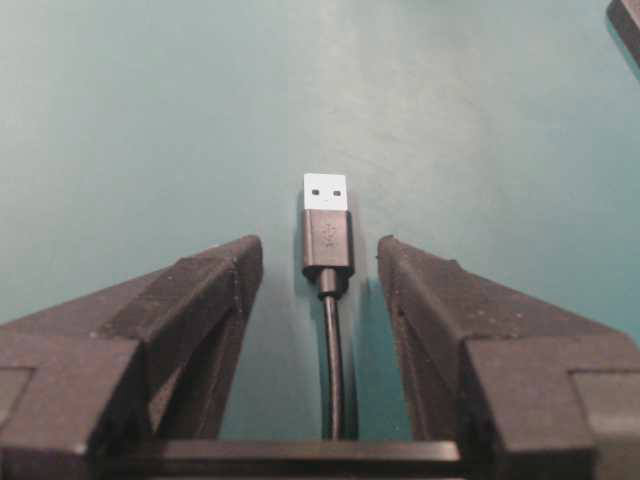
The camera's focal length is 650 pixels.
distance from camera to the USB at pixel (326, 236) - 6 inches
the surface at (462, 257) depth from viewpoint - 6 inches
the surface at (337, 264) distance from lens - 6 inches
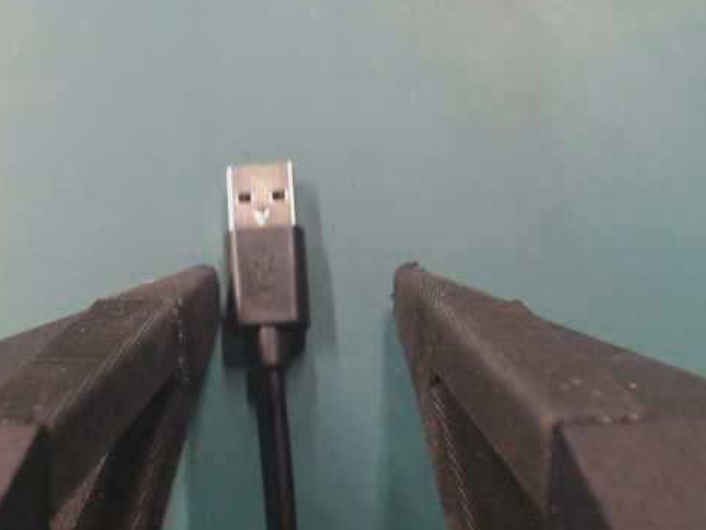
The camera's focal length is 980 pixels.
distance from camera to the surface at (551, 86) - 6 inches
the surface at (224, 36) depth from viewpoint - 6 inches
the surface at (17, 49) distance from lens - 6 inches
